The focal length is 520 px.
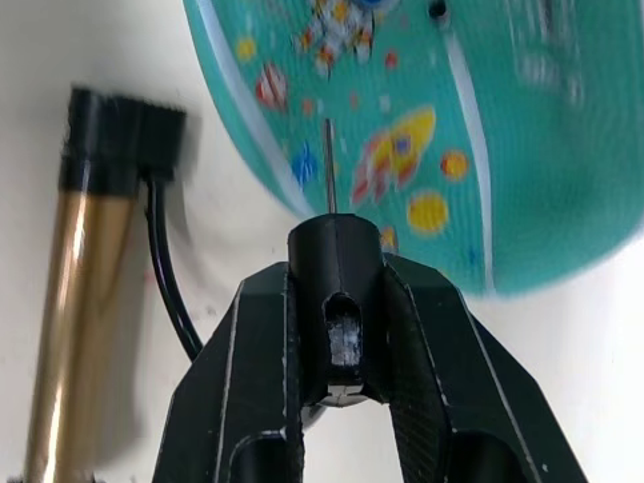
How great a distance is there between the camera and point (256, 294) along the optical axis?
0.260ft

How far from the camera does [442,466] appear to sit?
0.206ft

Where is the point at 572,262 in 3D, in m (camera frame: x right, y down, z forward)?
(0.067, 0.006, 0.143)

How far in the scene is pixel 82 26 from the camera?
185mm

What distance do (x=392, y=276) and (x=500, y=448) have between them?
33 millimetres

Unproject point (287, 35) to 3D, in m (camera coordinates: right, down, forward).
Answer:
(-0.010, -0.058, 0.144)

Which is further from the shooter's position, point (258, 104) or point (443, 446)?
point (258, 104)

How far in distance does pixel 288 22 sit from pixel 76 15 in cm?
9.4

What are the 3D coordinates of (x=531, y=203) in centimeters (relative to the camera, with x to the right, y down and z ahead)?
(5.6, -1.0, 14.5)

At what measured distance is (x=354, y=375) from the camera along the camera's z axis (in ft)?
0.260

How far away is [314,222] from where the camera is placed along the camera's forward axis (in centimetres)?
9.4

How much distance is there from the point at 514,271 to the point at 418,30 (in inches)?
2.87

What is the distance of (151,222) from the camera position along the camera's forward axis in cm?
19.9

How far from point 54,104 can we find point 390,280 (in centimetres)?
16.3

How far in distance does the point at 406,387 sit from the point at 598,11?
3.33 inches

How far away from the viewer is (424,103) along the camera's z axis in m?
0.146

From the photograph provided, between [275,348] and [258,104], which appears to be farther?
[258,104]

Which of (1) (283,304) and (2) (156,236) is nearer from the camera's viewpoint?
(1) (283,304)

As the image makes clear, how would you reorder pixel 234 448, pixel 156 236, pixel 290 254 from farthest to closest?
pixel 156 236 > pixel 290 254 > pixel 234 448

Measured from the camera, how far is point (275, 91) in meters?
0.150

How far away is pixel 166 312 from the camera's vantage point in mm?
223

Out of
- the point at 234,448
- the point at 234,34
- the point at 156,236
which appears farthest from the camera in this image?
the point at 156,236

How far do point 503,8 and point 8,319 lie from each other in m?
0.209
